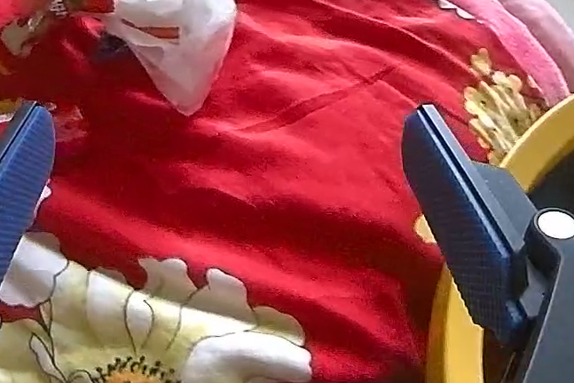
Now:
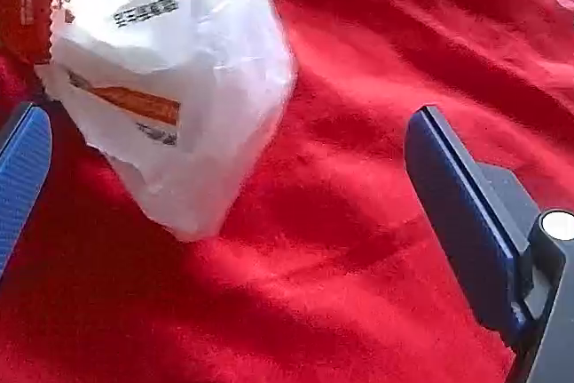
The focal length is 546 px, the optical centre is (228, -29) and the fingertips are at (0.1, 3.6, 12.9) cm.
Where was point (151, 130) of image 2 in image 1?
[165, 36]
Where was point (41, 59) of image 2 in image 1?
[110, 11]
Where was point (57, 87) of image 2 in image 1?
[117, 28]
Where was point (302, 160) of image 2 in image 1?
[249, 72]
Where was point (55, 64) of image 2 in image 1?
[116, 16]
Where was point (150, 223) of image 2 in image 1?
[162, 113]
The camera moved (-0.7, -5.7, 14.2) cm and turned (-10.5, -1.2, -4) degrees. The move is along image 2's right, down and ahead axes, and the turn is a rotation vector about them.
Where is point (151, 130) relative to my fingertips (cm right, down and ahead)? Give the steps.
Match in image 1: (165, 36)
Lens distortion: small
With the camera's turn undone = (165, 36) rotated by (10.5, 1.2, 4) degrees = (176, -68)
Parallax in y = -68 - 130 = -198 px
Pixels from centre = -68 - (-29) = -39 px
Depth = (focal length × move down - pixels from centre × move ahead) / parallax = (546 × (-5.7) - (-39) × 14.2) / (-198) = (-3112.2 - (-553.8)) / (-198) = -2558.4 / (-198) = 12.9 cm
Right of the camera ≈ -1.9 cm
Down from the camera ≈ 3.9 cm
Offset = (right, down, depth) - fingertips = (-1.9, 3.9, 12.9) - (0.1, 3.6, 12.9) = (-2.0, 0.3, 0.0) cm
Is that point where the fingertips would close? maybe
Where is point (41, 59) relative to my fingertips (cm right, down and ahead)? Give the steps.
Match in image 1: (110, 11)
Lens distortion: small
With the camera's turn undone = (110, 11) rotated by (10.5, 1.2, 4) degrees = (122, -97)
Parallax in y = -97 - 59 = -156 px
Pixels from centre = -97 - (-29) = -68 px
Depth = (focal length × move down - pixels from centre × move ahead) / parallax = (546 × (-5.7) - (-68) × 14.2) / (-156) = (-3112.2 - (-965.6)) / (-156) = -2146.6 / (-156) = 13.8 cm
Right of the camera ≈ -5.0 cm
Down from the camera ≈ 2.3 cm
Offset = (right, down, depth) - fingertips = (-5.0, 2.3, 13.8) - (0.1, 3.6, 12.9) = (-5.1, -1.3, 0.9) cm
Is that point where the fingertips would close? no
